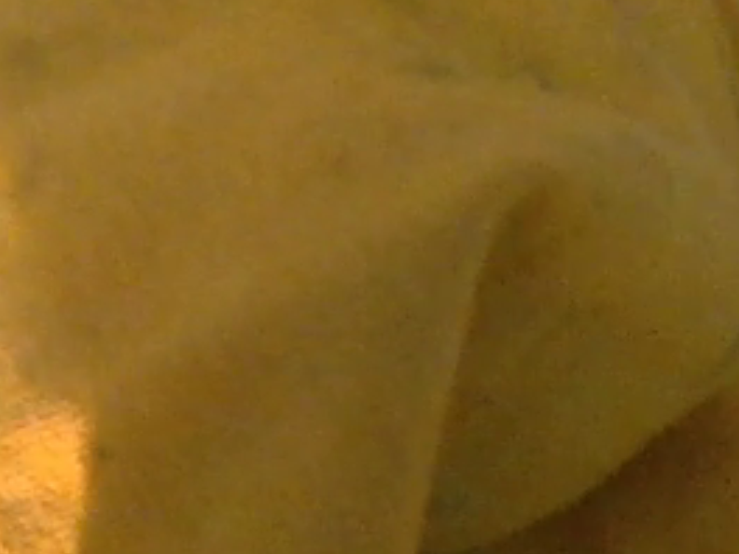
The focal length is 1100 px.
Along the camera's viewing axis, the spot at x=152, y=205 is 88 mm out.
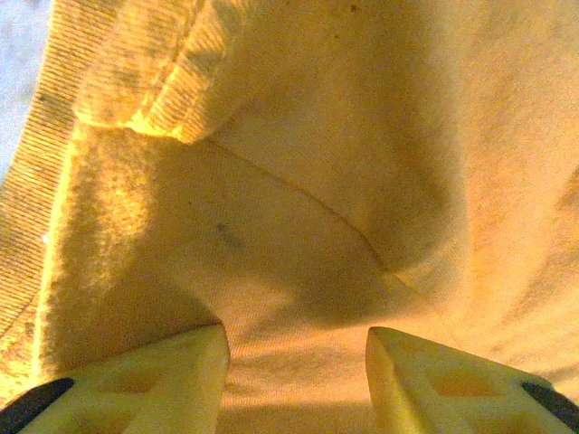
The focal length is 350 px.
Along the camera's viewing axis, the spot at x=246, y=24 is 66 mm out.
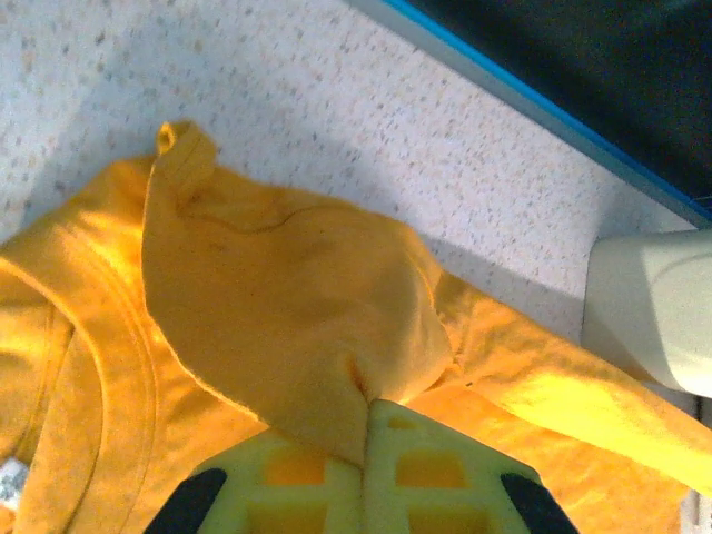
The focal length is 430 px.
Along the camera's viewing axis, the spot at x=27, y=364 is 164 mm out.
